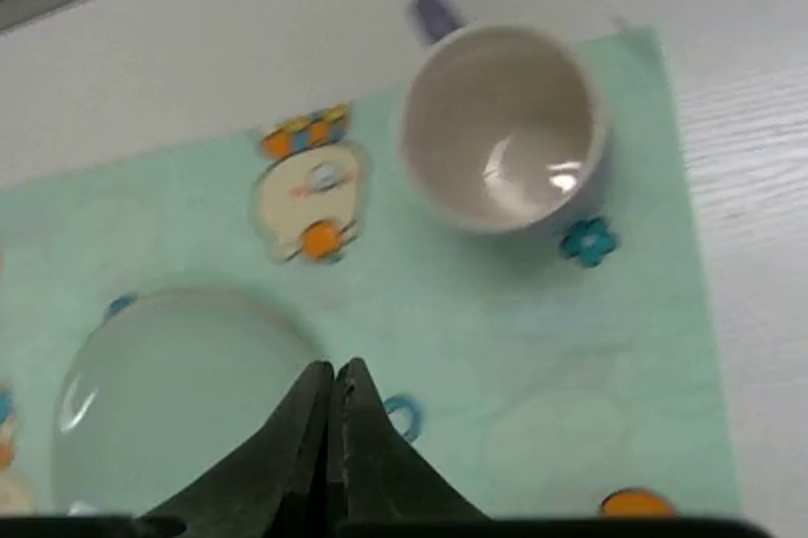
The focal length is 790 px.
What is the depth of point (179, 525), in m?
0.074
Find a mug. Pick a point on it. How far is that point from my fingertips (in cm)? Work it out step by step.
Where the fingertips would meet: at (338, 376), depth ≈ 14.9 cm
Mug: at (503, 123), depth ≈ 32.3 cm
Forward = object depth − fingertip depth = 32.3 − 14.9 = 17.4 cm
Right of the fingertips ≈ 6.1 cm
Down from the fingertips ≈ -8.1 cm
Straight-line distance = √(forward² + right² + down²) = √(17.4² + 6.1² + (-8.1)²) = 20.1 cm
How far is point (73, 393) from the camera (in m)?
0.492
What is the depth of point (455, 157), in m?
0.319
